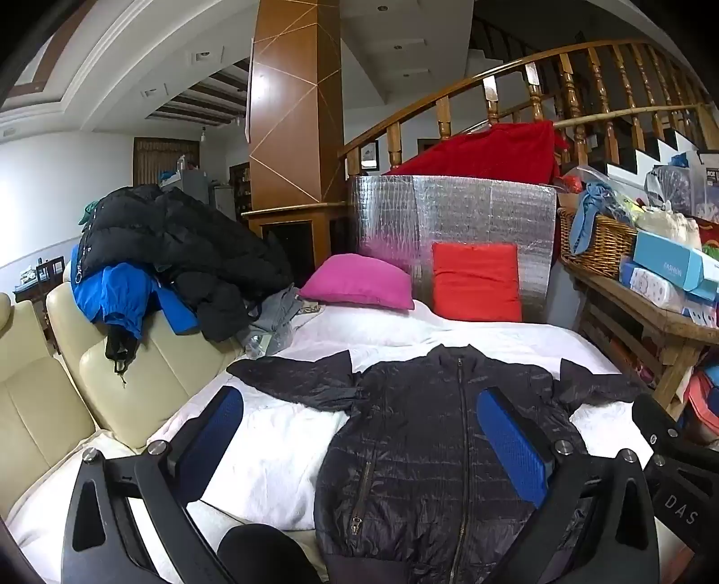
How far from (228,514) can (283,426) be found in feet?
0.767

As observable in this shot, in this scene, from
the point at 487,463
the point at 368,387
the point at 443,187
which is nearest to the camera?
the point at 487,463

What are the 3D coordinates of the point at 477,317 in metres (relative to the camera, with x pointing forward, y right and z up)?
(1.025, 0.477, -0.038)

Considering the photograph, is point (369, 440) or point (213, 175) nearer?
point (369, 440)

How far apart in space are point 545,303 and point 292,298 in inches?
46.21

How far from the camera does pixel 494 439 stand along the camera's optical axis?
0.094 meters

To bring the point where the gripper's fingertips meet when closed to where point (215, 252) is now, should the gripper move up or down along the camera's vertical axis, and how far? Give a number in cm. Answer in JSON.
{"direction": "up", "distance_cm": 19.0}

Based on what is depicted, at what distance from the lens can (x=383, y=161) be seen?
4013mm

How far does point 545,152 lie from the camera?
0.894 m

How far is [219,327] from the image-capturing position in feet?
2.282

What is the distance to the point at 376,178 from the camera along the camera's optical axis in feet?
3.848

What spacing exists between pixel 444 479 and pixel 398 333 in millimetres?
559

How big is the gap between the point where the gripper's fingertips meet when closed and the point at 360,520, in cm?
34.6

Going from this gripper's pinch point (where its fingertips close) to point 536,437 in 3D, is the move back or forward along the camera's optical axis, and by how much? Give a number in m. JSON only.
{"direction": "back", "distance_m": 0.059}

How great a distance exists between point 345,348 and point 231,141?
16.856 feet

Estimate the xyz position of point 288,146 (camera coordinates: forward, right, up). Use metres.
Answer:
(1.039, -0.308, 0.717)

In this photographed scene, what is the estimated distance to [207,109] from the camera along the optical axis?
3.002m

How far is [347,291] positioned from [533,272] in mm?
890

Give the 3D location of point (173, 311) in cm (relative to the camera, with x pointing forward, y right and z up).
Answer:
(62.4, -49.7, -0.9)

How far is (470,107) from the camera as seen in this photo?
3.135m

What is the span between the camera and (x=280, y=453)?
46.4 centimetres

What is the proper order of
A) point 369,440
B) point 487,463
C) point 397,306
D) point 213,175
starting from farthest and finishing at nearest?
1. point 213,175
2. point 397,306
3. point 369,440
4. point 487,463

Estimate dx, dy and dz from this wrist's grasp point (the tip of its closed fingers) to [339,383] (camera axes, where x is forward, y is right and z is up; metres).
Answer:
(0.455, -0.041, -0.129)

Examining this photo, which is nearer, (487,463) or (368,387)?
(487,463)

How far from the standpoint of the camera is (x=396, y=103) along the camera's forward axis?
3.510 metres

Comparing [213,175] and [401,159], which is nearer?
[401,159]

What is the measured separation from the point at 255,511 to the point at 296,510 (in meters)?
0.072
